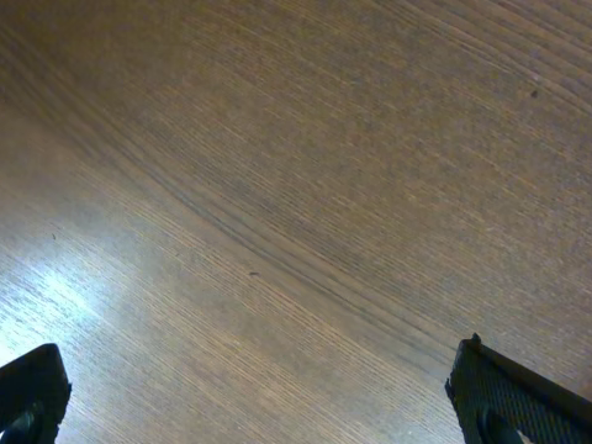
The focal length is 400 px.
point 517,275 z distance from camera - 23.8 centimetres.
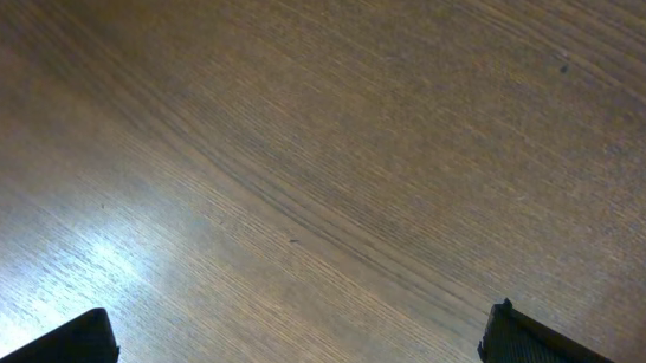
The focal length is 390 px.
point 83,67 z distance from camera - 28.5 centimetres.
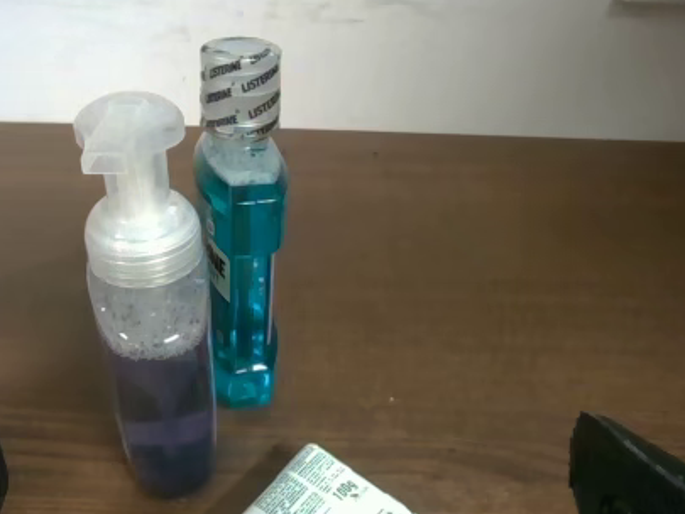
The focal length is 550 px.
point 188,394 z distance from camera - 20.2 centimetres.
